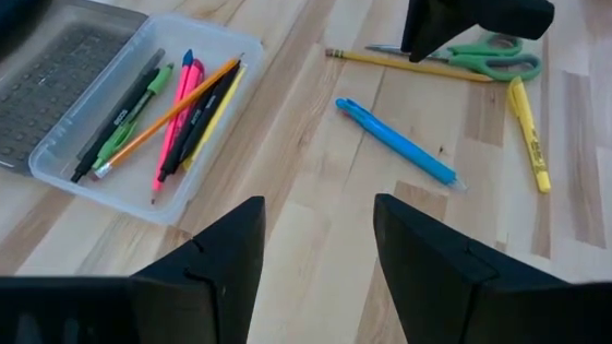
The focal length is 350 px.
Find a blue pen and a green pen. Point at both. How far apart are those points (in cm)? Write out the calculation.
Blue pen: at (375, 127), depth ≈ 34.6 cm
Green pen: at (116, 142), depth ≈ 33.0 cm
Gap across the image ≈ 24.7 cm
Depth gap = 34.6 - 33.0 = 1.6 cm
Straight-line distance = √(gap across the image² + depth gap²) = √(24.7² + 1.6²) = 24.8 cm
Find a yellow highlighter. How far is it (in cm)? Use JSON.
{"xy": [518, 98], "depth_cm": 37.2}
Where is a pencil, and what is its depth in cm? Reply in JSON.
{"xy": [426, 69], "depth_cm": 40.0}
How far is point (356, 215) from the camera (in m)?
0.308
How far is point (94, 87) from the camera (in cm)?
33.4
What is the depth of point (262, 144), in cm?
34.5
